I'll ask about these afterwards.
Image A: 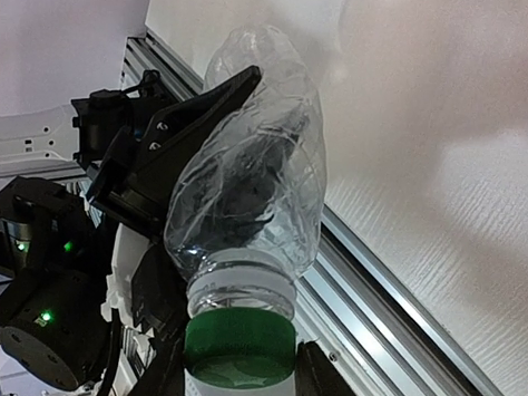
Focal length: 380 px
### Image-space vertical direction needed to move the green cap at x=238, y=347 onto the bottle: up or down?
up

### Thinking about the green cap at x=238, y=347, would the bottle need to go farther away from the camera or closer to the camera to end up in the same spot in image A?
closer

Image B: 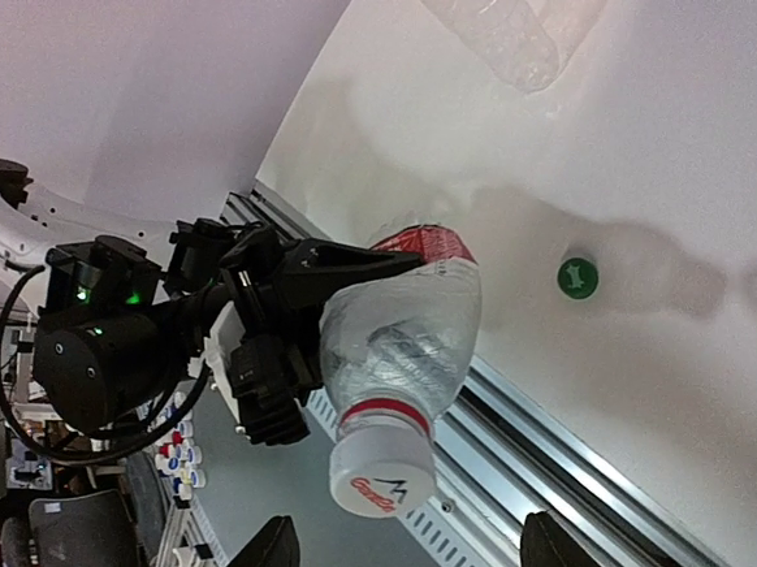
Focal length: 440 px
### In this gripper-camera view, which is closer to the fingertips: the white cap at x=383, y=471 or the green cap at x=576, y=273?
the white cap

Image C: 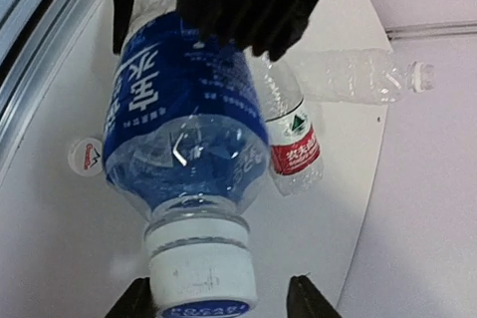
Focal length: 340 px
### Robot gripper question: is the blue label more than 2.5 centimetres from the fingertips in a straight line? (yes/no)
no

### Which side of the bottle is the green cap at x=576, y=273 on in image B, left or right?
right

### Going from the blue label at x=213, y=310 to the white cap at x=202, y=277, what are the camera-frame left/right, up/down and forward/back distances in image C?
left by 0.3 centimetres, up by 1.2 centimetres and back by 0.2 centimetres

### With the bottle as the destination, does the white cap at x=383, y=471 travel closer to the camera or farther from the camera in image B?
farther

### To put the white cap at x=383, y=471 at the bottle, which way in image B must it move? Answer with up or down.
up

